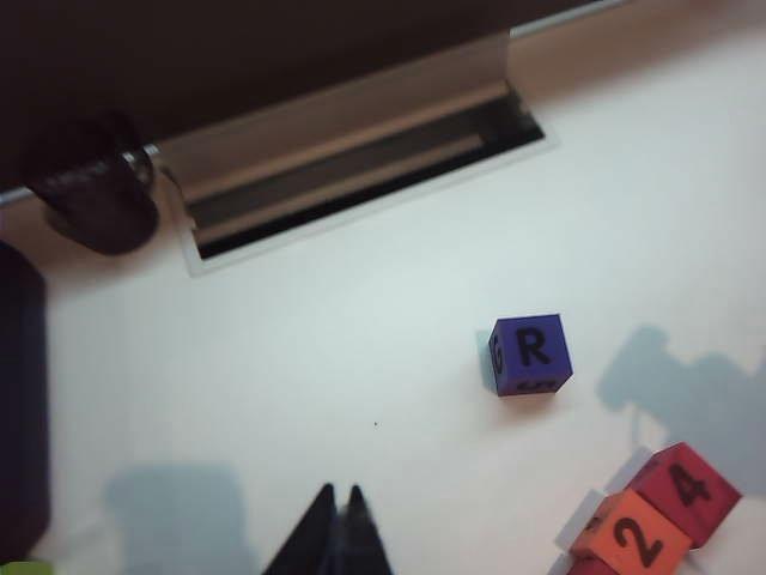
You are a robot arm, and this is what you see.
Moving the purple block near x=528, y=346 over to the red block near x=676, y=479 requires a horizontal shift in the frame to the right.
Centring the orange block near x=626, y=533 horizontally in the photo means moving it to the left.
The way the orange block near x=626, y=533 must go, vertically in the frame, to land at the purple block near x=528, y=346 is up.
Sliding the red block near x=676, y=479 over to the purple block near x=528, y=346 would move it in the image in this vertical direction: up.
